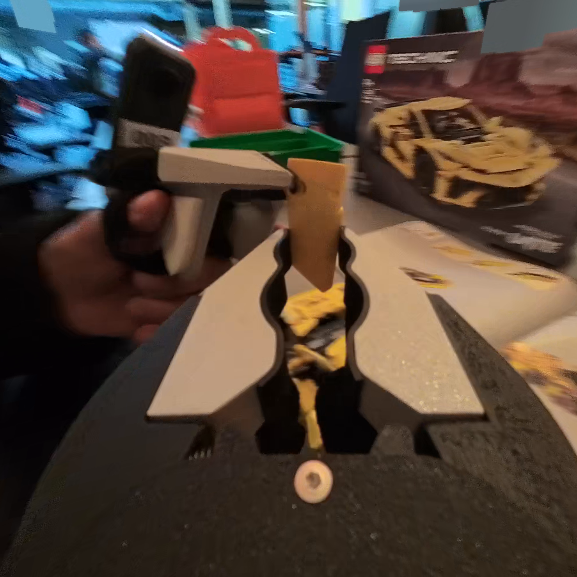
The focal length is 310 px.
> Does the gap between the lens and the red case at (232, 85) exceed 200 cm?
no
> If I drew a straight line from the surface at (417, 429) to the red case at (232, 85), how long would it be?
Just about 111.9 cm.
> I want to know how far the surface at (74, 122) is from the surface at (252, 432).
My estimate is 383.0 cm.
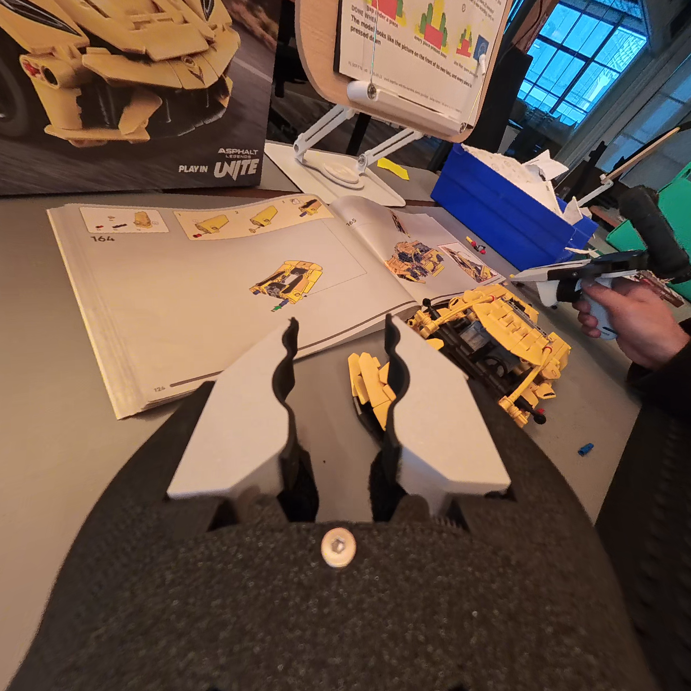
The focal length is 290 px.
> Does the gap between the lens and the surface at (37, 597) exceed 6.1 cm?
yes
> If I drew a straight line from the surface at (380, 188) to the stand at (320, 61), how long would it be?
Just about 26.7 cm.
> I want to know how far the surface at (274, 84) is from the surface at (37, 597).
My estimate is 266.4 cm.
